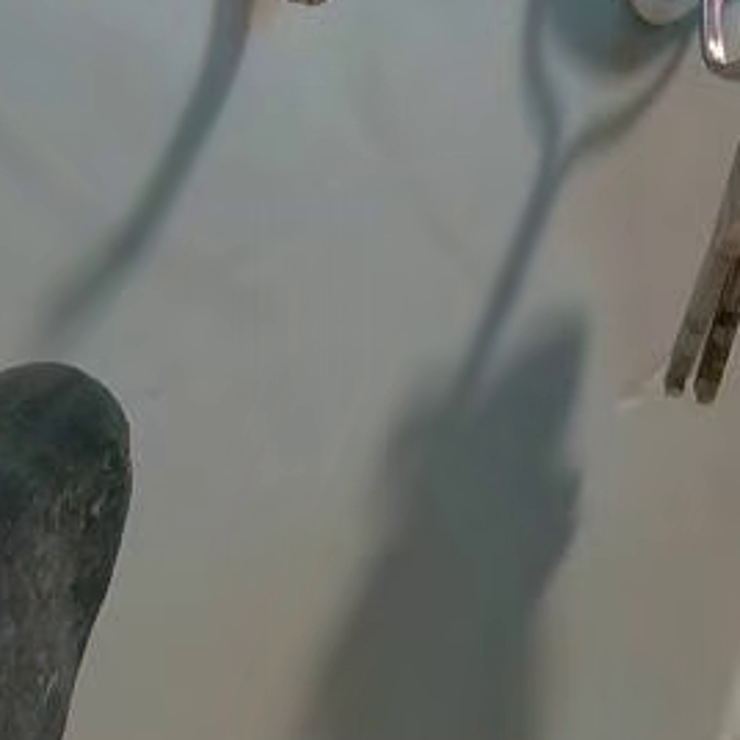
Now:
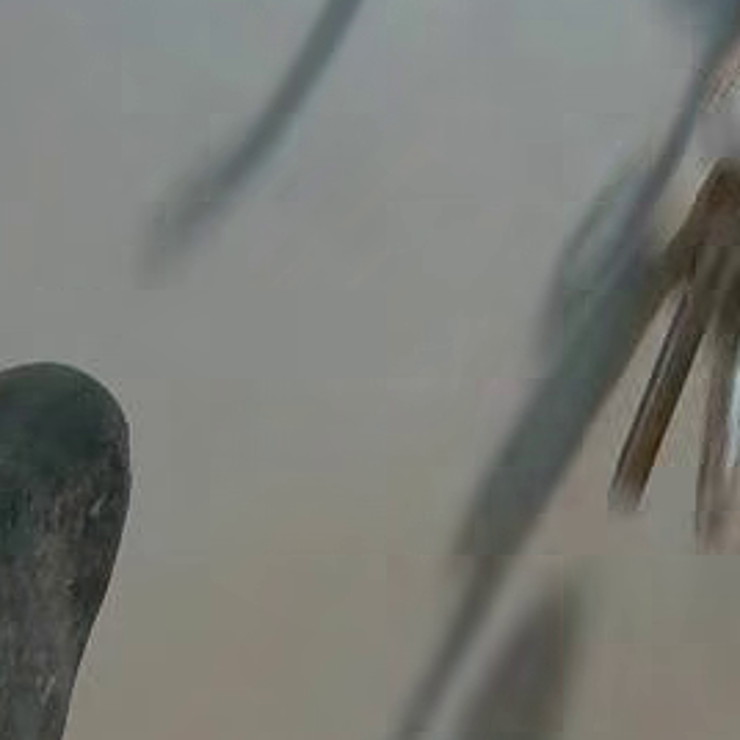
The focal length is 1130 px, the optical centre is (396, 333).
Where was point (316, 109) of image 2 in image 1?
[200, 179]
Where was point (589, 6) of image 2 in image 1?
[476, 50]
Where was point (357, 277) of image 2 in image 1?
[261, 343]
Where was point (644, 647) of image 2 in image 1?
[598, 677]
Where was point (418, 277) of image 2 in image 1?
[324, 336]
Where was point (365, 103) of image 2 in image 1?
[252, 169]
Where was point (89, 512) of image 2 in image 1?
on the gripper
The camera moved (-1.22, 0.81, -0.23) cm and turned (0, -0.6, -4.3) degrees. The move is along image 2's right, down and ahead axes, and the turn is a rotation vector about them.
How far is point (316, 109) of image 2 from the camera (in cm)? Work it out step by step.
In image 1: (200, 179)
Lens distortion: small
Corrected for the turn = (200, 179) rotated by (0, 0.6, 4.3) degrees = (224, 165)
Parallax in x = 224 − 316 = -92 px
Pixels from centre = 224 − 396 = -172 px
Depth = (focal length × move right − pixels from centre × move ahead) ÷ parallax = (1130 × (-1.22) − (-172) × (-0.23)) ÷ (-92) = (-1378.6 − 39.56) ÷ (-92) = -1418.16 ÷ (-92) = 15.4 cm
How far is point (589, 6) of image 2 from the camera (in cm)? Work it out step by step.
In image 1: (476, 50)
Lens distortion: small
Corrected for the turn = (476, 50) rotated by (0, 0.6, 4.3) degrees = (509, 57)
Parallax in x = 509 − 589 = -80 px
Pixels from centre = 509 − 396 = 113 px
Depth = (focal length × move right − pixels from centre × move ahead) ÷ parallax = (1130 × (-1.22) − 113 × (-0.23)) ÷ (-80) = (-1378.6 − (-25.99)) ÷ (-80) = -1352.61 ÷ (-80) = 16.9 cm
